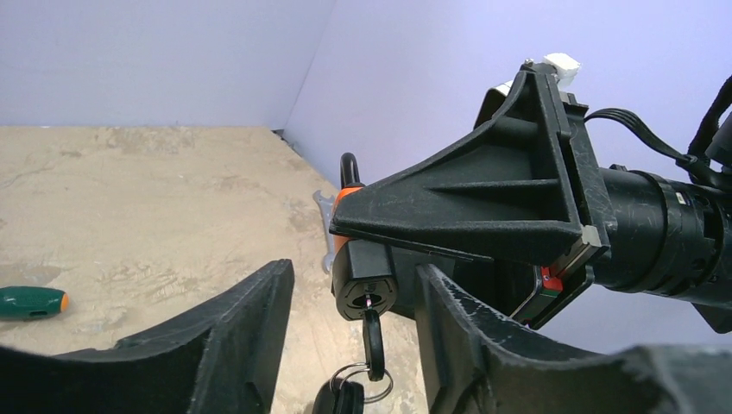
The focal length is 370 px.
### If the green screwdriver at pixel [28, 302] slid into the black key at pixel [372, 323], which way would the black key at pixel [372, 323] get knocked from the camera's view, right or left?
right

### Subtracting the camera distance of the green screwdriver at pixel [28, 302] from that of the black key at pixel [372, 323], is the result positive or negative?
negative

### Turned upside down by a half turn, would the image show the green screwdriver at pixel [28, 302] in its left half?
no

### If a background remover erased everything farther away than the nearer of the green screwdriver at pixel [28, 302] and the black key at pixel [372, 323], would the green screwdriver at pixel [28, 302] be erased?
yes

